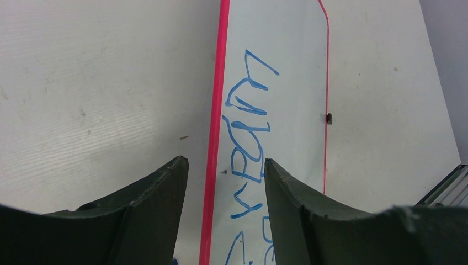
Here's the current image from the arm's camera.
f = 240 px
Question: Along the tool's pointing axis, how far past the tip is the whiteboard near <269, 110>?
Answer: Around 8.5 centimeters forward.

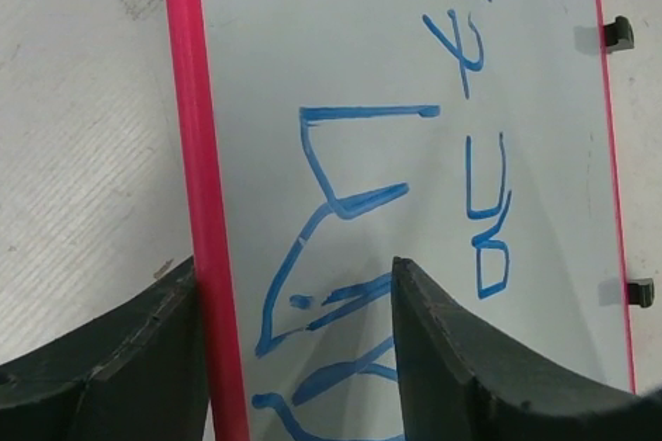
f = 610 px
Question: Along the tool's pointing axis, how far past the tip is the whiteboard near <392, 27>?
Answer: Around 8.1 centimeters forward.

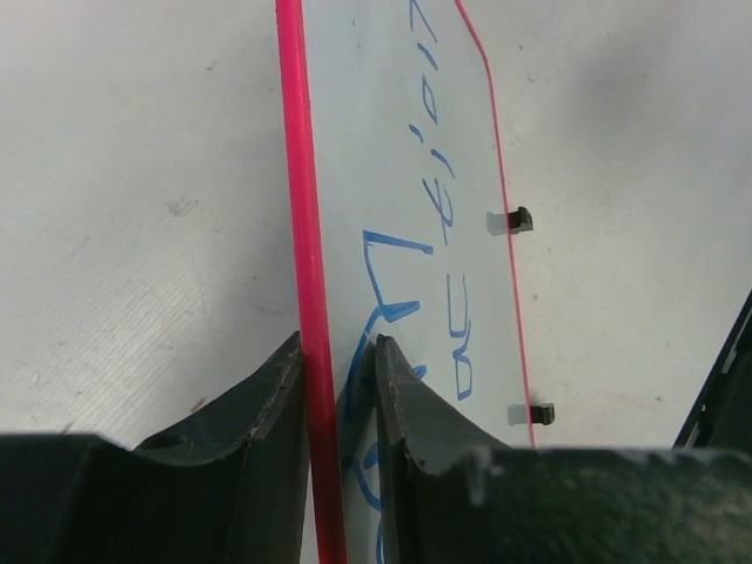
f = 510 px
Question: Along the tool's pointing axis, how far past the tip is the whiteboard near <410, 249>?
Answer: Around 5.3 centimeters forward.

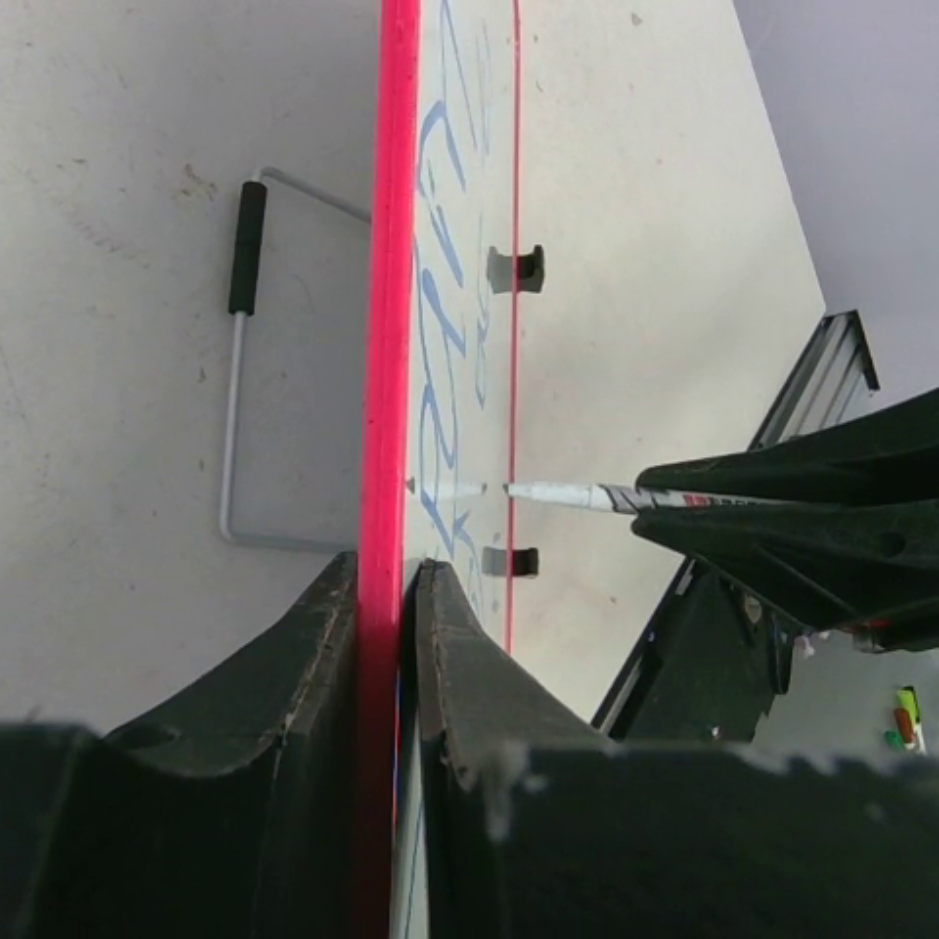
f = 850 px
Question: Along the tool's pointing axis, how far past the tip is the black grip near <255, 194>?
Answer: Around 22.3 centimeters forward.

